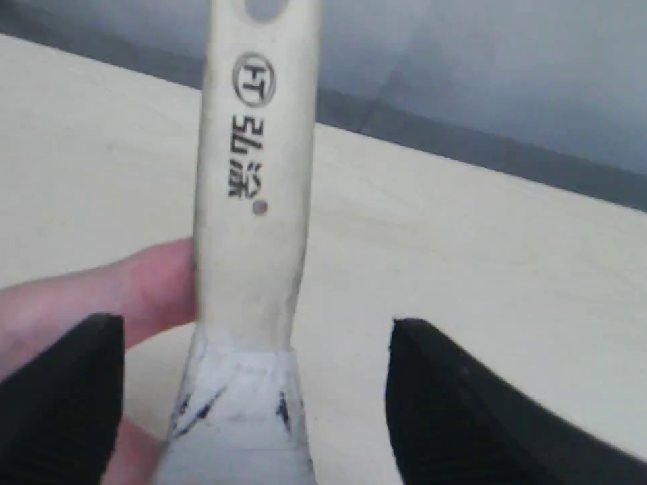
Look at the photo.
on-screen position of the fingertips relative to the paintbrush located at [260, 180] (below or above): Below.
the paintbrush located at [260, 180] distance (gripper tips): 1.4 inches.
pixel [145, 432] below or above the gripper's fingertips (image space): Below.
